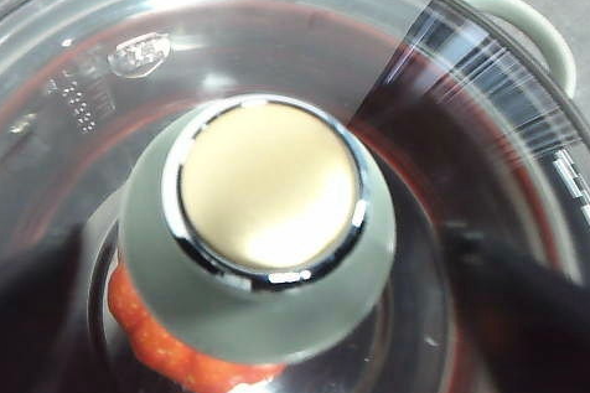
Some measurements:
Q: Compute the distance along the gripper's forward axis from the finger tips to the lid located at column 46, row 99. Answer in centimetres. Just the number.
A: 7.7
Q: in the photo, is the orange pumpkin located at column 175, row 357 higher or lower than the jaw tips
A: Lower.
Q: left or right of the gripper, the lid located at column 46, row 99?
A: left
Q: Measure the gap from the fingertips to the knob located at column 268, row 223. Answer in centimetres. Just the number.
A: 1.2
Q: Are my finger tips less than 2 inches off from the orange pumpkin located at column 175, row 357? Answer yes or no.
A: No.
